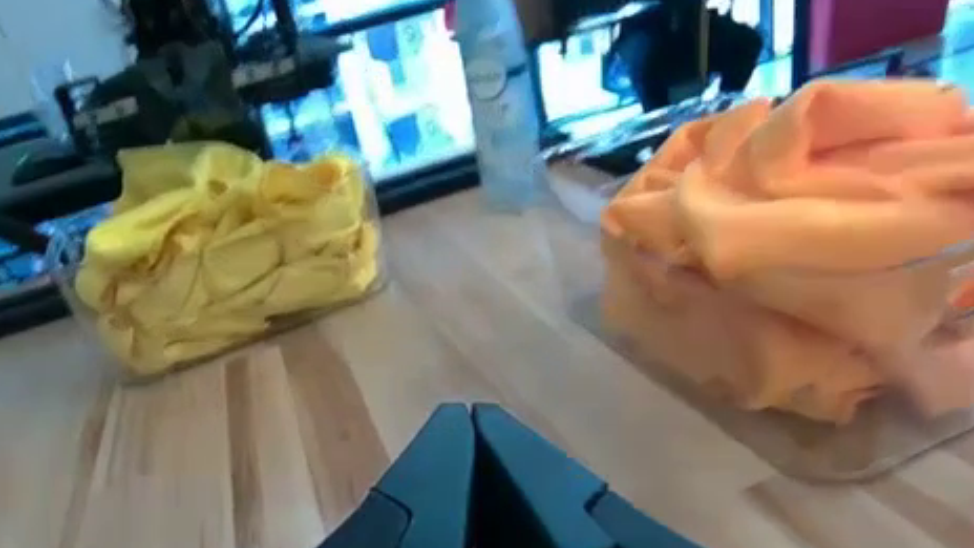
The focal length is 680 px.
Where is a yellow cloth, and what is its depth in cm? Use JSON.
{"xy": [234, 244], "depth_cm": 49.4}
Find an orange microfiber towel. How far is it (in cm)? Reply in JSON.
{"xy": [792, 206], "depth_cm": 26.9}
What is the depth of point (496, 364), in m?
0.439
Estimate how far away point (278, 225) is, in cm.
49.8
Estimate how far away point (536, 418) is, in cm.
37.9
